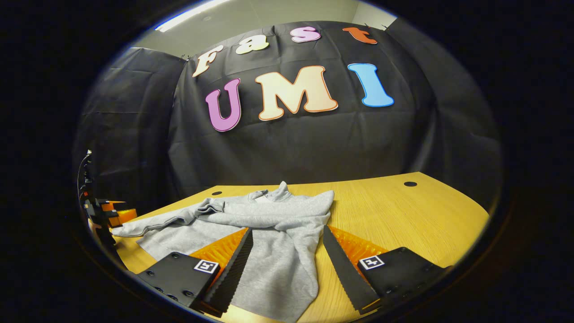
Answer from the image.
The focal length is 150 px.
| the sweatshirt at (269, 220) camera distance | 0.287 m |
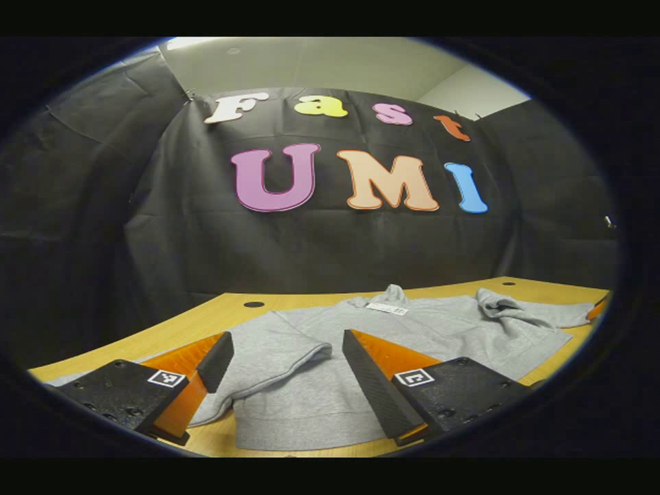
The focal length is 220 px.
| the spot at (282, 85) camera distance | 0.726 m |
